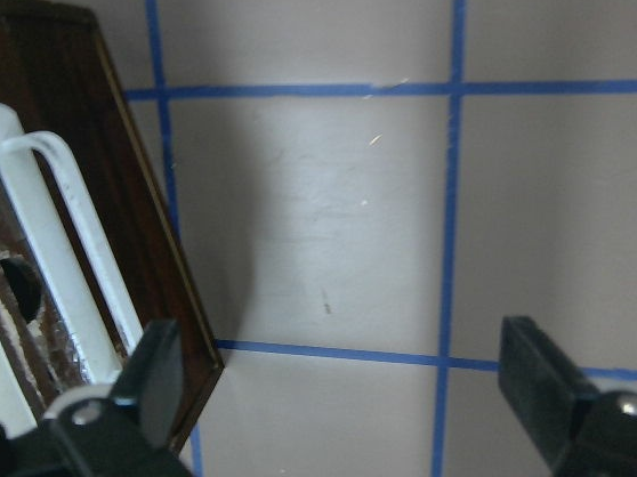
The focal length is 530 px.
forward gap from the gripper tips along the approach axis to the white bar handle @ 10,146: 146 mm
pre-approach end effector alignment for the white bar handle @ 10,146: left by 176 mm and up by 39 mm
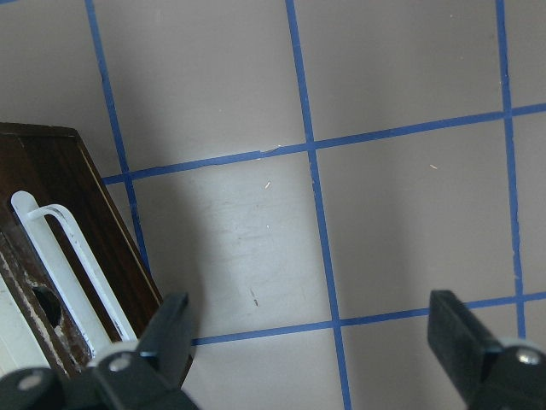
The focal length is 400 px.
forward gap from the gripper tips along the approach axis to the handle @ 31,215: 188 mm
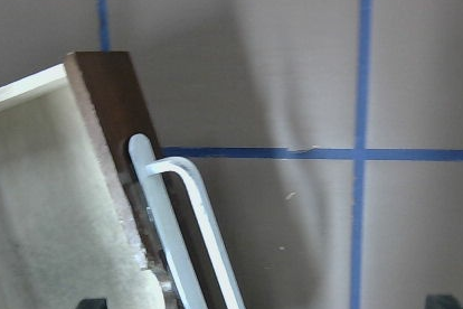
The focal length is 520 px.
forward gap from the gripper tips along the approach axis to the handle @ 150,168: 185 mm
